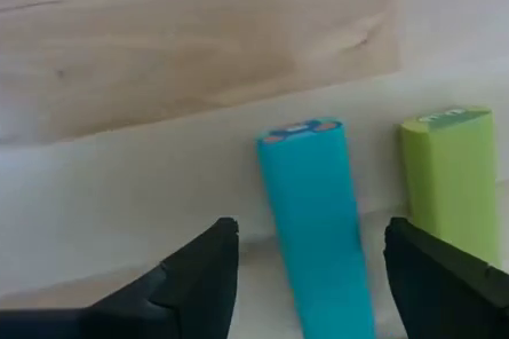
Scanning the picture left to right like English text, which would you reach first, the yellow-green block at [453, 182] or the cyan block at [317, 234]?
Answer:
the cyan block
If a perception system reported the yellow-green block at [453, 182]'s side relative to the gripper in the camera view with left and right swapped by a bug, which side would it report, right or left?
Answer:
left
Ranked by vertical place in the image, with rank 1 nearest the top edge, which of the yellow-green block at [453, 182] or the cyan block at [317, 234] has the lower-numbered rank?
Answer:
the yellow-green block
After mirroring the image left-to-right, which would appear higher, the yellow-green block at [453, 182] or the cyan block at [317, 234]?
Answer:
the yellow-green block
